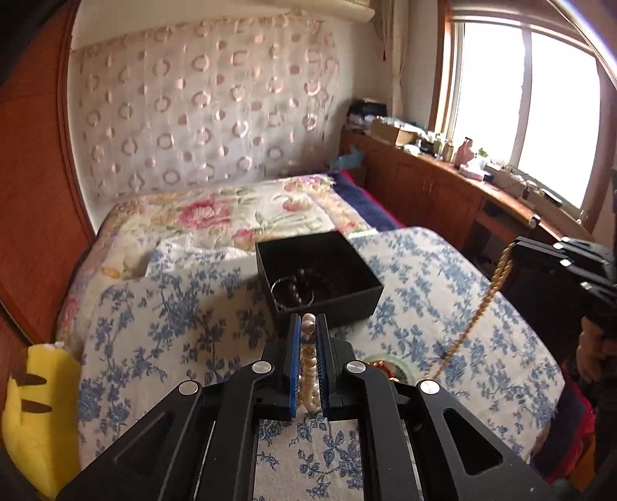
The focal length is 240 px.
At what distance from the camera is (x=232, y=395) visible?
6.3cm

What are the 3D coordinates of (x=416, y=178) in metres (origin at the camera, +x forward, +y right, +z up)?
(1.453, 0.752, 0.581)

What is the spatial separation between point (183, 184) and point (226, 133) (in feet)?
1.881

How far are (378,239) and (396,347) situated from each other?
23.4cm

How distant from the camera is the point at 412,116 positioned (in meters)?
1.697

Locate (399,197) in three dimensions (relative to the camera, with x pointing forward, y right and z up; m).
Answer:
(1.652, 0.689, 0.489)

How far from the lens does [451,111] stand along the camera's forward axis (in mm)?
1429

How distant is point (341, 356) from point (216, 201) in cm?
123.4

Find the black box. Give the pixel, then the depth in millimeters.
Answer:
(319, 276), 337 millimeters

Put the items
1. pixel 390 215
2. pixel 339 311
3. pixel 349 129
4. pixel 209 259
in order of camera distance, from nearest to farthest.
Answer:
pixel 339 311
pixel 209 259
pixel 390 215
pixel 349 129

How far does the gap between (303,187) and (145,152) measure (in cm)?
138.9

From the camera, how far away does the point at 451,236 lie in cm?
130.9

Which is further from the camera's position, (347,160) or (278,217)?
(347,160)

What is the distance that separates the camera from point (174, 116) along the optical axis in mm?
1394

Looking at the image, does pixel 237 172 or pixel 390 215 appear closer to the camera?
pixel 390 215

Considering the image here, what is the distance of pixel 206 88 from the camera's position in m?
1.369

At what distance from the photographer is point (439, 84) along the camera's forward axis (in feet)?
4.238

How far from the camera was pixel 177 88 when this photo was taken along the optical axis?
4.121ft

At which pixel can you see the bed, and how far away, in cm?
(162, 346), 23.8 cm
